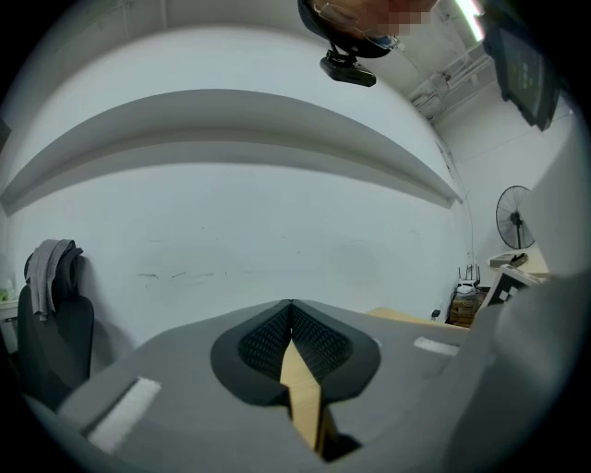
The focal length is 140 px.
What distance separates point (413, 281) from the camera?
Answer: 66.8 cm
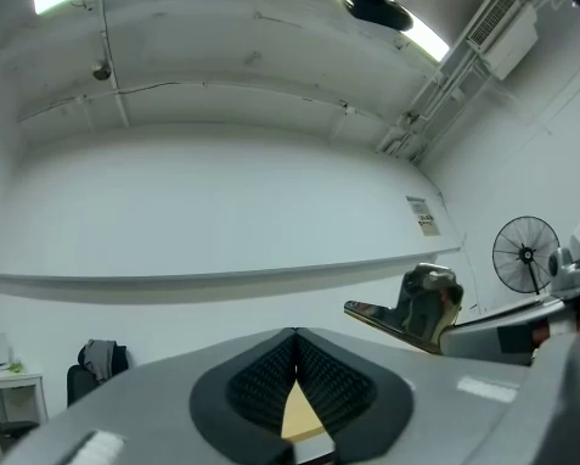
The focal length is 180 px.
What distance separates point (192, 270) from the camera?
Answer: 106.6 cm
